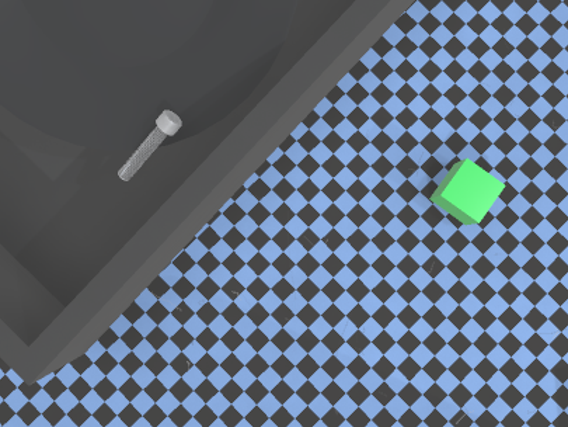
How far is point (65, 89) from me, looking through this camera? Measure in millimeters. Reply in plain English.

Around 416 millimetres.

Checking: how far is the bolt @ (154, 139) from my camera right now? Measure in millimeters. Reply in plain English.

404 millimetres.

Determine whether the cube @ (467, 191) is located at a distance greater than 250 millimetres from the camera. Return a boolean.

True

